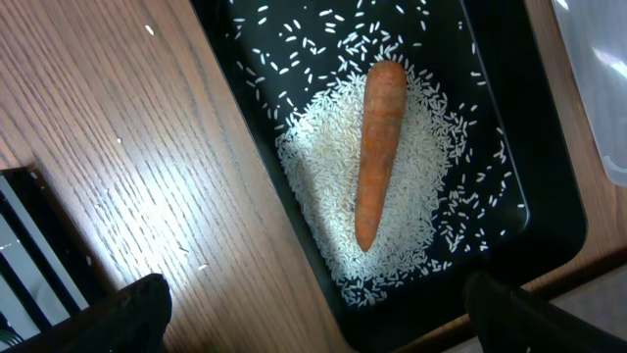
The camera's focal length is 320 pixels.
Q1. Forward distance along the gripper's pointing direction, fingertips to the carrot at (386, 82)?
Options: 5.4 inches | 3.3 inches
A1. 5.4 inches

Q2. How far forward along the approach axis does the shallow black tray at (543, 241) sit relative to the gripper's fingertips?
Options: 5.0 inches | 3.0 inches
A2. 5.0 inches

Q3. Left or right: which way must the jaws travel to line up with the shallow black tray?
Options: left | right
A3. right

Q4. Move the end effector until it points at the carrot — how far in each direction, sideways and vertical?
Options: 1.8 inches to the right, then 1.4 inches down | 1.8 inches to the right, then 1.4 inches up | 1.8 inches to the left, then 1.4 inches down | 1.8 inches to the left, then 1.4 inches up
A4. 1.8 inches to the right, then 1.4 inches up

